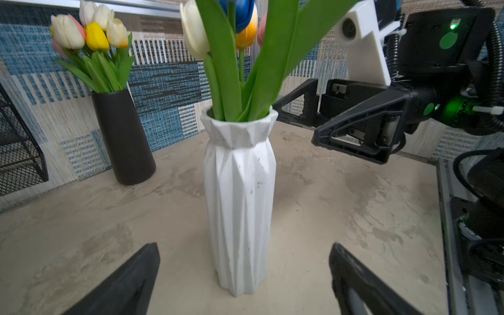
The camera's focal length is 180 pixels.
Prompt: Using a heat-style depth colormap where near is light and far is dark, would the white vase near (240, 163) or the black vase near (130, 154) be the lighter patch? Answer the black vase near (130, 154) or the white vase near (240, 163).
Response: The white vase

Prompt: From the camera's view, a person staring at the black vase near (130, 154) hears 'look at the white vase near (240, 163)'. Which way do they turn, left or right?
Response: Right

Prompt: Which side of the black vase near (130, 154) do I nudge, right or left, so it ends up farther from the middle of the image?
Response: Right

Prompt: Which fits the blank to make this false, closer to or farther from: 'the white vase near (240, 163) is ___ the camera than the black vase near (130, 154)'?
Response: Farther from

